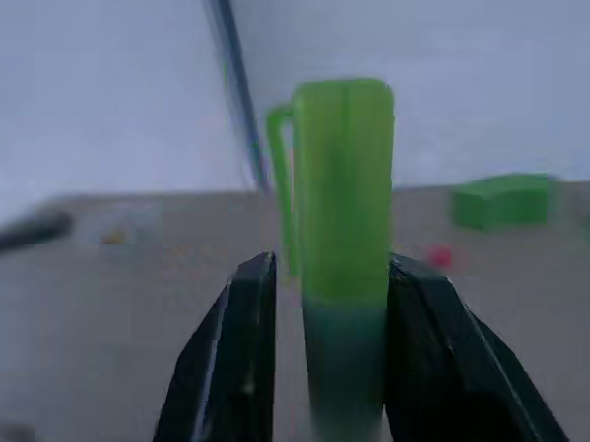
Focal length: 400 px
Point to a green marker, then give the depth in cm. <343, 219>, 7.3 centimetres
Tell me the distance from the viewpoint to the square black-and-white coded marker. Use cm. I can't answer that: there isn't a square black-and-white coded marker in the photo.
The point at <477, 330> from the point at <342, 421>, distance (cm)? 3.7 centimetres.
How much distance lies between the point at <441, 356> and the point at <267, 264>, point to point (cm)? 3.6 centimetres.
